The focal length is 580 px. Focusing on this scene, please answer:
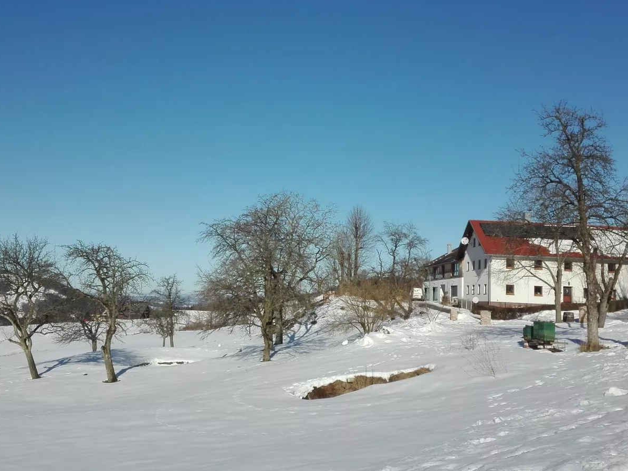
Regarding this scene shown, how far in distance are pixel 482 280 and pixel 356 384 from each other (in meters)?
41.8

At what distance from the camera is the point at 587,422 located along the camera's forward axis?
10.8 meters

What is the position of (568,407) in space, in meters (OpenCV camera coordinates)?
(5.41, 3.65, 12.64)

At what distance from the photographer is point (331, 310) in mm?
56882

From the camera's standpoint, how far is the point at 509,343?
93.5 ft

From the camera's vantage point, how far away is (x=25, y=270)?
34.7 m

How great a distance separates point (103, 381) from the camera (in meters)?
31.7

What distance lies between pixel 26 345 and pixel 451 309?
31.5 metres

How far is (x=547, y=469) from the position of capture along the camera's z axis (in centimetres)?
767

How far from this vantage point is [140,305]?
119 ft

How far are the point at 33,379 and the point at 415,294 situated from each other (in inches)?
1427

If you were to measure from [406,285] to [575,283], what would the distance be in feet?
59.3

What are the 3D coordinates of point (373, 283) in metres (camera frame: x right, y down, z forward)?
(4.93, 4.01, 48.48)

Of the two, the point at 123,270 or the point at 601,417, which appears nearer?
the point at 601,417

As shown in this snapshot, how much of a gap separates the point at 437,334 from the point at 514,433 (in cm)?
2644

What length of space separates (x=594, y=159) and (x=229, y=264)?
20.6 metres

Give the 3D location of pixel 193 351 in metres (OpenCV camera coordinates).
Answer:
(-10.07, 9.68, 48.24)

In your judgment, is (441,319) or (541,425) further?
(441,319)

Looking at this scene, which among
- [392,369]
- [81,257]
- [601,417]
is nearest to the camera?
[601,417]

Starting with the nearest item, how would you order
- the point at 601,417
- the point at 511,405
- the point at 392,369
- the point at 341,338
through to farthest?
the point at 601,417 → the point at 511,405 → the point at 392,369 → the point at 341,338

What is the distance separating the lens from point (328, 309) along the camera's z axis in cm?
5756

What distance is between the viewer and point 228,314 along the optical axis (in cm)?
3457

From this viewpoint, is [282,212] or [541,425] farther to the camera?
[282,212]
